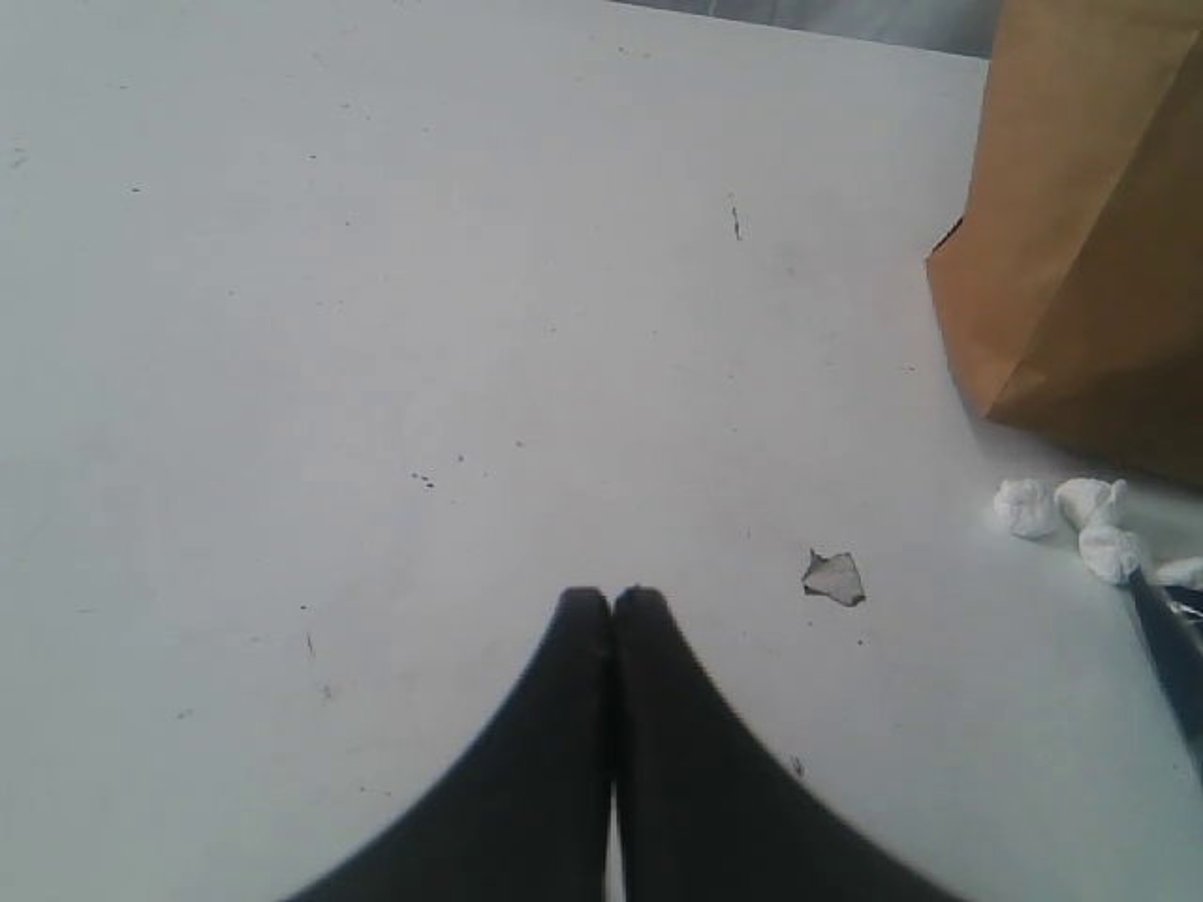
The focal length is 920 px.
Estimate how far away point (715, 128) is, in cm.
53.6
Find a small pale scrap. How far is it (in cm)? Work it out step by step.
Location: (833, 577)
Opposite edges: (803, 575), (859, 581)
Span in the image = sqrt((859 - 803)^2 + (581 - 575)^2) = 56 px
True span ≈ 1.9 cm
Depth = focal length * true span / span in the image = 920 * 1.9 / 56 = 31.2 cm
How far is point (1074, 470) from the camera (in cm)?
36.1
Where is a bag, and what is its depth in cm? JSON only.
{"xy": [1066, 277], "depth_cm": 30.0}
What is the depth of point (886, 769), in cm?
26.4
